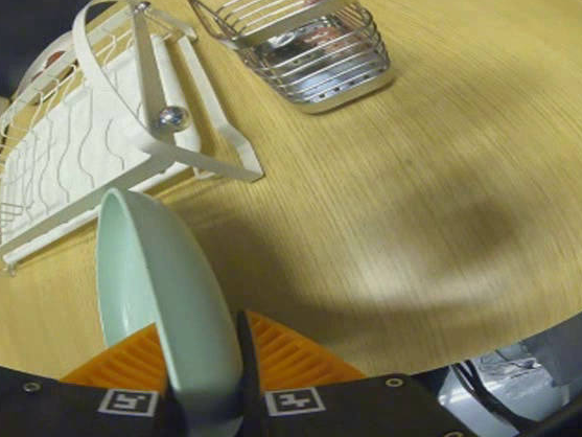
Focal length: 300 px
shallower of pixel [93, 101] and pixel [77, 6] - pixel [93, 101]
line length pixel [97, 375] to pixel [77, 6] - 27.4 inches
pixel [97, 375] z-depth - 2.9 inches
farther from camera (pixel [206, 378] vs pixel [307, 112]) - pixel [307, 112]
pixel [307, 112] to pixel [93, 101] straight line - 11.3 inches
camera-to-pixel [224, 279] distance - 9.1 inches
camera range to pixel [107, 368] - 3.1 inches
